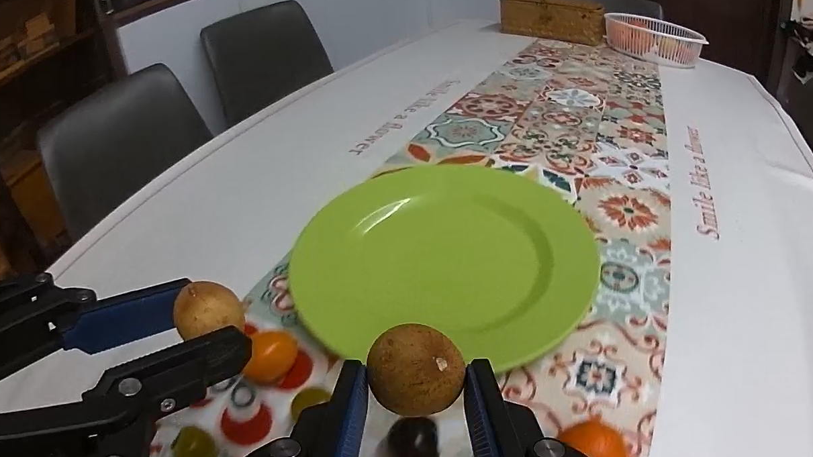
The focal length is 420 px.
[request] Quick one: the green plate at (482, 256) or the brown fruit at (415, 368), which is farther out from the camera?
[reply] The green plate
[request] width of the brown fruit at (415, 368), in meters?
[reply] 0.028 m
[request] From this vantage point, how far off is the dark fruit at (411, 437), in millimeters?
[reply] 185 mm
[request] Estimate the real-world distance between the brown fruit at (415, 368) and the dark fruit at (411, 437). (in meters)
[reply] 0.094 m
